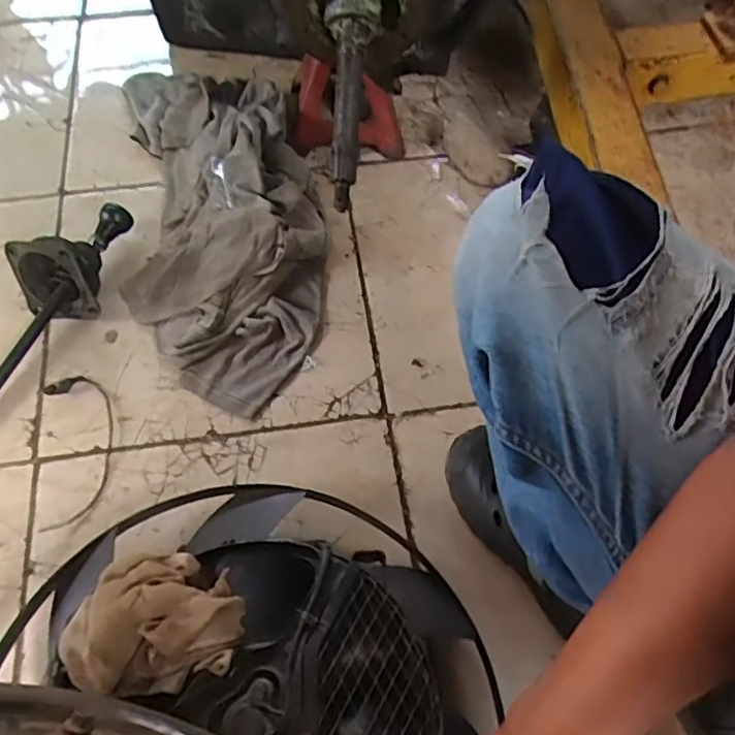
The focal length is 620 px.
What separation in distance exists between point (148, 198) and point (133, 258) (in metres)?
0.098

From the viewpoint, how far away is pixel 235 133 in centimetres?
83.0

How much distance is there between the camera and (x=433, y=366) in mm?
769

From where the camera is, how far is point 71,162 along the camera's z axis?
2.867 ft

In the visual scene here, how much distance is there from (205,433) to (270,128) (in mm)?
419

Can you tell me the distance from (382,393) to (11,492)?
42.5 cm

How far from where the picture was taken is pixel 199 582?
0.551 metres

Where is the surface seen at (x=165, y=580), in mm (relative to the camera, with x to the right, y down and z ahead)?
(-169, 179, 524)

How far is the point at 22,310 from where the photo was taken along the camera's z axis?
765mm

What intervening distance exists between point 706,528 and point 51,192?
2.832 feet

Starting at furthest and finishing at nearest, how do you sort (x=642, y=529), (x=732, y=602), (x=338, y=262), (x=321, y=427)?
(x=338, y=262), (x=321, y=427), (x=642, y=529), (x=732, y=602)

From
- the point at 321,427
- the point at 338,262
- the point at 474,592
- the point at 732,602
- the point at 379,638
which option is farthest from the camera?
the point at 338,262

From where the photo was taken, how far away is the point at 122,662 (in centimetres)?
48.6

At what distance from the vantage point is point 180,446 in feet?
2.360

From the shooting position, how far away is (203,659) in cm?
49.6

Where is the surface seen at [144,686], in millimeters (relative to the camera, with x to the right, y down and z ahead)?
(-183, 262, 512)

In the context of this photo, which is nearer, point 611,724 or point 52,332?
point 611,724

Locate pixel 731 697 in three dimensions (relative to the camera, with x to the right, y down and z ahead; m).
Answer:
(0.198, 0.180, 0.340)

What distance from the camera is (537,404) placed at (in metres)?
0.379

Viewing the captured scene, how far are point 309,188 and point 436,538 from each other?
496mm

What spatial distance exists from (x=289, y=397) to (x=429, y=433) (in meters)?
0.172

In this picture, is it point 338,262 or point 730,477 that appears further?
point 338,262

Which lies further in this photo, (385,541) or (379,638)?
(385,541)
